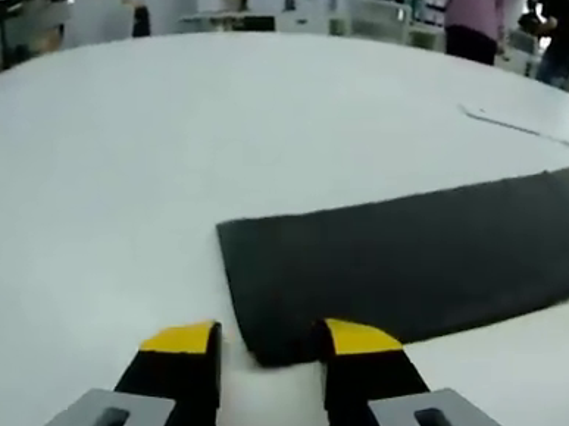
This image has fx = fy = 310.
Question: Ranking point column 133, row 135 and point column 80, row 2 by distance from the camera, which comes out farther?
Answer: point column 80, row 2

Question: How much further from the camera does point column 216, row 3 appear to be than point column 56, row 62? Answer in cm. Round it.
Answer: 120 centimetres

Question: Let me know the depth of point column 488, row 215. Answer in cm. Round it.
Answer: 19 centimetres

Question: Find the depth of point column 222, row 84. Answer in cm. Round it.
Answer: 41 centimetres

